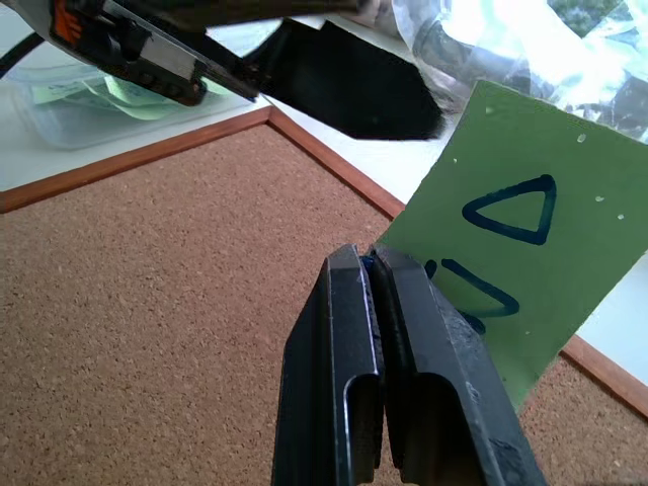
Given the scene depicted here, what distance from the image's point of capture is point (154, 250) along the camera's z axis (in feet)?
0.783

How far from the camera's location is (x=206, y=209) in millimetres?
268

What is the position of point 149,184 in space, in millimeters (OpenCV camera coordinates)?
(-119, -40, 277)

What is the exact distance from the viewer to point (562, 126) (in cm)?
8.9

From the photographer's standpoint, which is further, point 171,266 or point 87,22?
point 171,266

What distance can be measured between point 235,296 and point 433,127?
0.161 metres

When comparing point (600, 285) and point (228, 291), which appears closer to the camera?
point (600, 285)

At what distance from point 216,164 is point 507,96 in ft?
0.792

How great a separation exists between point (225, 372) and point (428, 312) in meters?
0.148

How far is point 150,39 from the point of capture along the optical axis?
10.8cm

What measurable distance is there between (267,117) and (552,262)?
0.993 ft

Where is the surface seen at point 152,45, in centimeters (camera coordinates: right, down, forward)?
(-4.6, -5.4, 10.8)

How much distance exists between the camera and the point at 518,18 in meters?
0.312

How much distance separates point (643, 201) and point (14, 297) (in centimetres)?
26.1

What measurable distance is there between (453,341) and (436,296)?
16 mm

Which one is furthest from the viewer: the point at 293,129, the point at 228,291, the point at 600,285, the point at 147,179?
the point at 293,129

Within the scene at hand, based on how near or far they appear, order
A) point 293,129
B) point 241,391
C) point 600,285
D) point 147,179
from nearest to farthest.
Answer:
point 600,285
point 241,391
point 147,179
point 293,129

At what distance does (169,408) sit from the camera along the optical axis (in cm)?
17.9

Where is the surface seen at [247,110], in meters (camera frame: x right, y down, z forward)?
(-0.064, -0.117, 0.354)

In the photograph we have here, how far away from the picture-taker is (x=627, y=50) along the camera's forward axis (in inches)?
10.49

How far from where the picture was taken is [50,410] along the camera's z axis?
0.564 feet

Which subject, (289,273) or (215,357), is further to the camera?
(289,273)

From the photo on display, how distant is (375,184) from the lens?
12.05 inches
